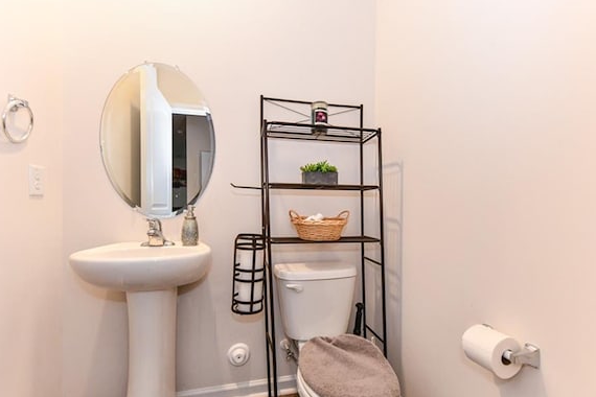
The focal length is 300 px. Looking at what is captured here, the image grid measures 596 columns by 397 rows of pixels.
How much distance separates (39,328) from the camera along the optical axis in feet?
3.85

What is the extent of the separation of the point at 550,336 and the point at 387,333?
2.73 ft

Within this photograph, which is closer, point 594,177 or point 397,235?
point 594,177

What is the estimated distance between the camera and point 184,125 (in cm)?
147

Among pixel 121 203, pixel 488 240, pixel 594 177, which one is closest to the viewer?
pixel 594 177

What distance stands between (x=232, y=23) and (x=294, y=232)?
1076 millimetres

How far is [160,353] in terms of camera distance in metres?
1.21

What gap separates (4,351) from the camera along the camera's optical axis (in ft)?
3.22

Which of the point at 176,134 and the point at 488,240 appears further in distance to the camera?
the point at 176,134

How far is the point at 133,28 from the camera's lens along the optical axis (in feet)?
4.60

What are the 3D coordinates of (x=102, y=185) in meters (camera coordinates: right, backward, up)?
(-0.88, -1.37, 0.06)

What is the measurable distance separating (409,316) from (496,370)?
55 centimetres

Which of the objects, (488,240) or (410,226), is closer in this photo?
(488,240)

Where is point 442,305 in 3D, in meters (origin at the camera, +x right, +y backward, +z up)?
(0.54, -1.14, -0.40)

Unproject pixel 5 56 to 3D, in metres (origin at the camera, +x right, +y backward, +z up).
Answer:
(-0.95, -1.00, 0.46)

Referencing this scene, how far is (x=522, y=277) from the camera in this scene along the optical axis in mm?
846

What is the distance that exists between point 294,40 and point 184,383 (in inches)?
70.3

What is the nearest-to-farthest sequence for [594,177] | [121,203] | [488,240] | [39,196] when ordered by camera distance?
[594,177], [488,240], [39,196], [121,203]

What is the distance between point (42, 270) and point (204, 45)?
3.93 ft

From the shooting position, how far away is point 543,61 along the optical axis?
793 millimetres

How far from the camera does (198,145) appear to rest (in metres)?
1.47

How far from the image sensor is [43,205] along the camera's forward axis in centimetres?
120

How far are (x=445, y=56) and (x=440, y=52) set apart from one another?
0.14ft
